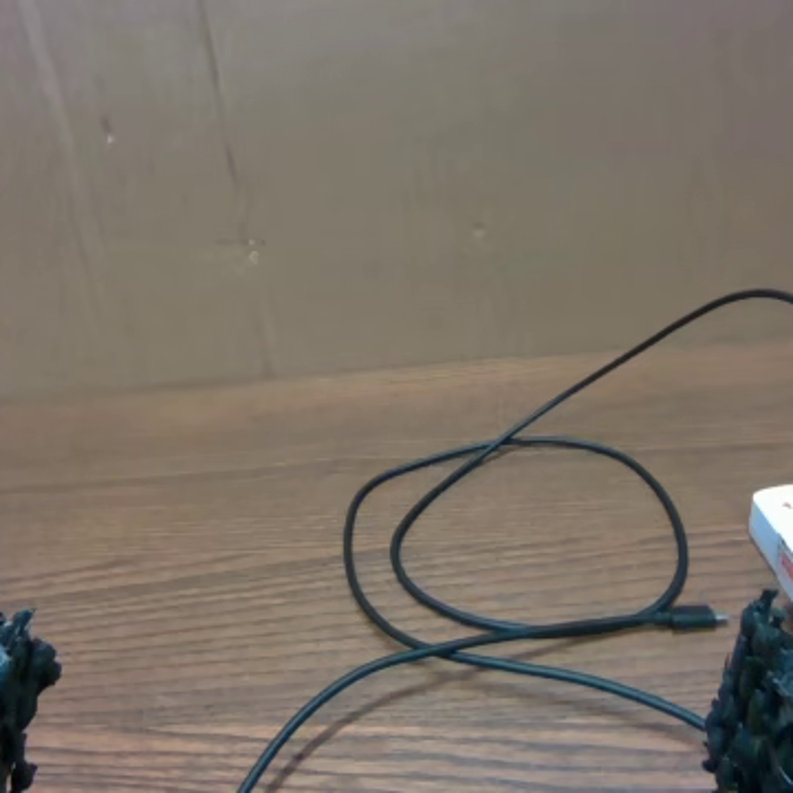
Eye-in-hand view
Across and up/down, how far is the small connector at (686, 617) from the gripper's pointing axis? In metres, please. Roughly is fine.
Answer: right by 0.14 meters and down by 0.16 meters
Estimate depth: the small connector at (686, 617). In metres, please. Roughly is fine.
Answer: 0.33 meters
